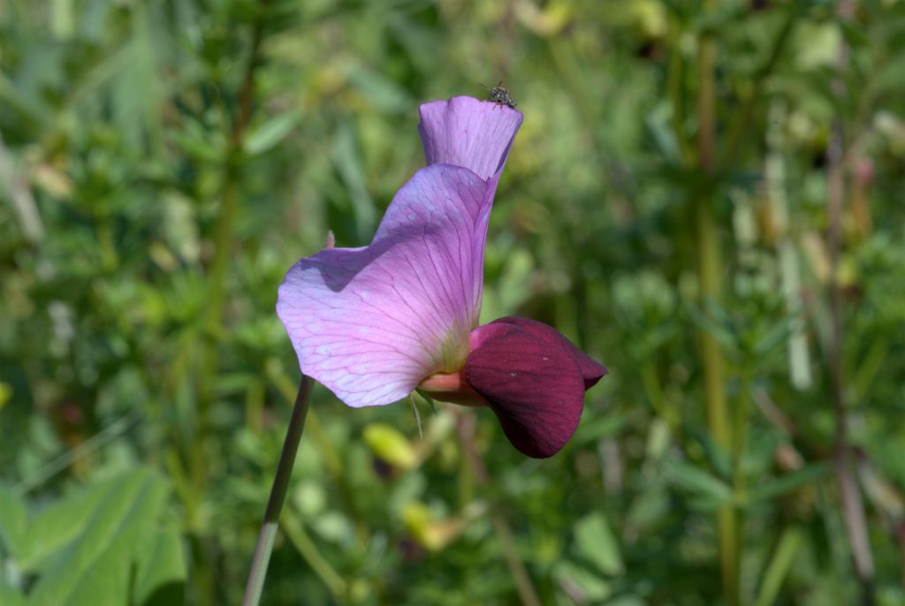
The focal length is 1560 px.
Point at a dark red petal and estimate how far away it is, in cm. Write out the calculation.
Location: (528, 389)
Edges: (490, 337), (566, 442)
Span in the image = sqrt((566 - 490)**2 + (442 - 337)**2) = 130 px
True span ~ 1.1 cm
Depth = focal length * true span / span in the image = 1560 * 1.1 / 130 = 13.2 cm
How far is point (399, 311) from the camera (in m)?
0.126
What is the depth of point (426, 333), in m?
0.129
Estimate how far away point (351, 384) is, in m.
0.122
